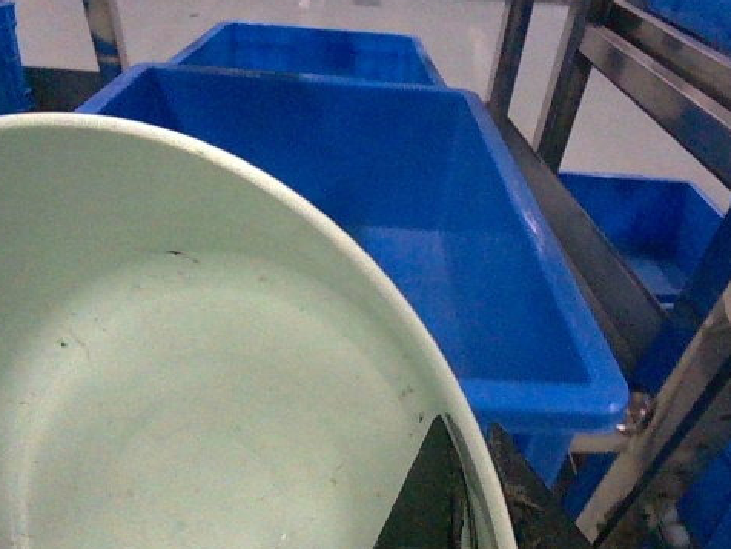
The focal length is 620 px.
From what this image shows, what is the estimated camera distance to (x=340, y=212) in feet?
2.413

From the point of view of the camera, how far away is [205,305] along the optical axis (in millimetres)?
111

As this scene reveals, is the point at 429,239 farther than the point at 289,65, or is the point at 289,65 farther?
the point at 289,65

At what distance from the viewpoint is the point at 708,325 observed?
1.378 ft

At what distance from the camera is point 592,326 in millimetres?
309

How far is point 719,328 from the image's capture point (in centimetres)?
42.0

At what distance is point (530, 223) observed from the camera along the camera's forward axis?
1.336ft

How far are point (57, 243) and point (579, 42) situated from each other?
1.033m

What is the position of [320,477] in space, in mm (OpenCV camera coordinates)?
(-8, 36, 109)

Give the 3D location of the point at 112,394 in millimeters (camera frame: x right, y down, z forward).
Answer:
(-47, 23, 119)

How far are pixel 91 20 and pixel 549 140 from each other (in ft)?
2.553

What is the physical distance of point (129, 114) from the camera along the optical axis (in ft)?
1.954

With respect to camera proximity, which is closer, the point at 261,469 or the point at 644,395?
the point at 261,469

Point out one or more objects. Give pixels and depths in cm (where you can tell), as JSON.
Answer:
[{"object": "large blue bin", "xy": [398, 212]}, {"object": "green bowl", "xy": [168, 428], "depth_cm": 11.7}]

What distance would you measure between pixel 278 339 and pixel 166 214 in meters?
0.028

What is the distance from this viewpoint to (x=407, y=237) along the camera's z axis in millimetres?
732

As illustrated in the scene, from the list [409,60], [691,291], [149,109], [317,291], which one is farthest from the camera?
[409,60]

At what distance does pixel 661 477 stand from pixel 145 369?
64.5 cm
